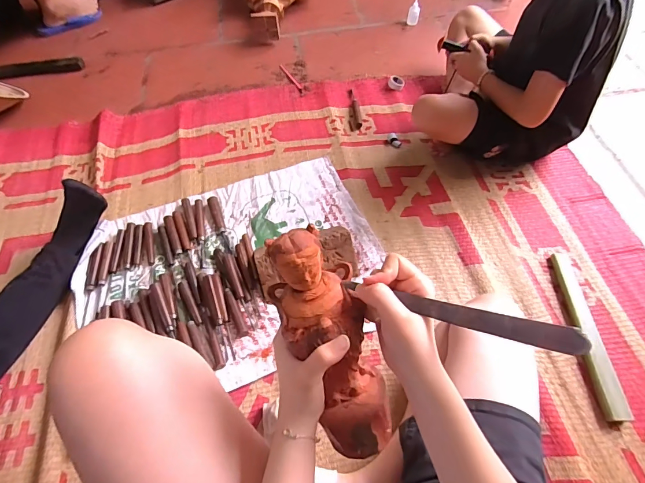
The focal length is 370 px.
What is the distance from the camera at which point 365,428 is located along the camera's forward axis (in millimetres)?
386

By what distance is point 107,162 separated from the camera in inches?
38.83

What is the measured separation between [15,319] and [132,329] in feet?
1.605

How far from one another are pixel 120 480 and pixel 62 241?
2.103 ft

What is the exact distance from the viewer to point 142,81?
120.1 cm

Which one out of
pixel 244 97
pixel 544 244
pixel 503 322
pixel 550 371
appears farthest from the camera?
pixel 244 97

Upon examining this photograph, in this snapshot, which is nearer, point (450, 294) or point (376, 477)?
point (376, 477)

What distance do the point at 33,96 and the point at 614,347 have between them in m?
1.664

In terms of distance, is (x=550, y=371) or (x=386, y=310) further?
(x=550, y=371)

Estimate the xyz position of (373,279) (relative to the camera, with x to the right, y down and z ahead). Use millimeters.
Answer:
(46, 34, 334)

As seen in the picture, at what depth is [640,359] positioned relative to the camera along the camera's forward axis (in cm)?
71.5

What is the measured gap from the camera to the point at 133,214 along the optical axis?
35.49 inches

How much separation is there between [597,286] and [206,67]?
125.0 centimetres

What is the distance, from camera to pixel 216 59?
123.8 centimetres

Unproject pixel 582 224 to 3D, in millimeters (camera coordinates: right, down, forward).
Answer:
(599, -40, 864)

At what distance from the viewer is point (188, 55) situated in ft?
4.139

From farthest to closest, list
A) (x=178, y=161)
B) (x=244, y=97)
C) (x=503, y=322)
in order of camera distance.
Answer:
1. (x=244, y=97)
2. (x=178, y=161)
3. (x=503, y=322)

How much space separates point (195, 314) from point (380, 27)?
113.6cm

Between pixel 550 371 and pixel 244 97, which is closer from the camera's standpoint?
pixel 550 371

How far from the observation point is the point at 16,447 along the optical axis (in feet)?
2.120

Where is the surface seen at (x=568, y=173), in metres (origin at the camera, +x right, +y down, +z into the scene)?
(0.617, -0.172, 0.938)

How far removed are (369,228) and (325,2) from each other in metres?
0.954

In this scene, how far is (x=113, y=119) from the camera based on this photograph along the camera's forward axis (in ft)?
3.473
